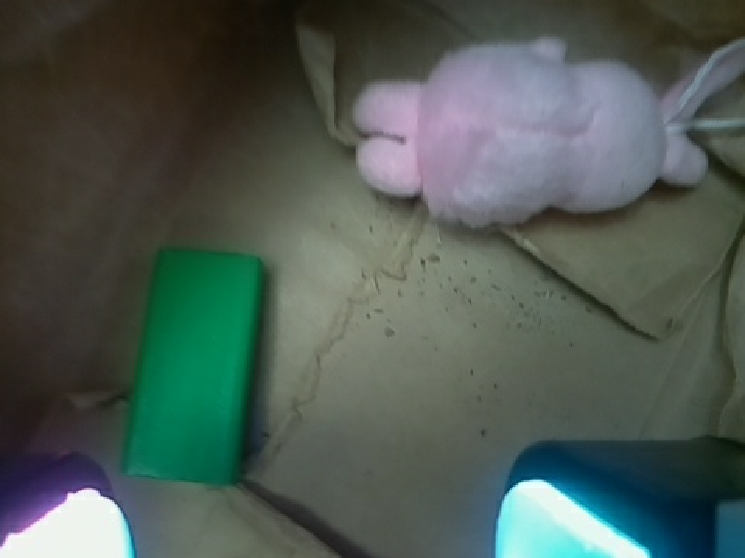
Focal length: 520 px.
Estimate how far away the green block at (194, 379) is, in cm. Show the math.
Actual size ≈ 6.3 cm
Opposite edges: (181, 480), (211, 252)
Apparent size = √((211 − 181)² + (480 − 252)²) = 230 px
Depth = focal length × actual size / apparent size = 520 × 6.3 / 230 = 14.2 cm
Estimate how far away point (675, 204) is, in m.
0.142
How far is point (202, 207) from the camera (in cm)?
16.9
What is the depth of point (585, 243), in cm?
14.5
